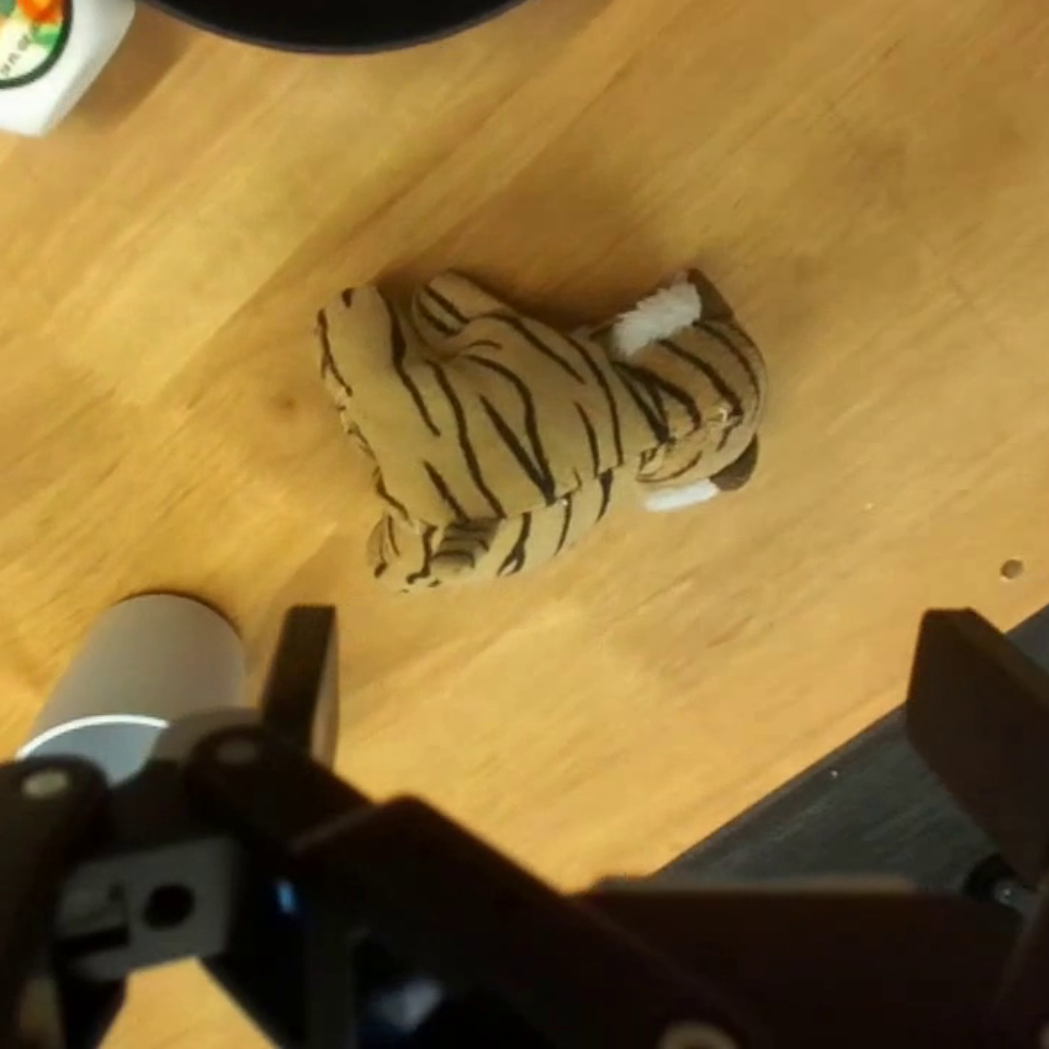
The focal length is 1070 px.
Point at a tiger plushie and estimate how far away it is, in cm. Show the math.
Pixel: (504, 410)
Edge pixels: (357, 443), (766, 379)
Span in the image = √((766 − 357)² + (443 − 379)²) = 414 px
True span ≈ 11.6 cm
Distance = focal length × true span ÷ span in the image = 1070 × 11.6 ÷ 414 = 30.0 cm
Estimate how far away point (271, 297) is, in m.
0.331
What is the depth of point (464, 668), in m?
0.407
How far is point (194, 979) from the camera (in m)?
0.489
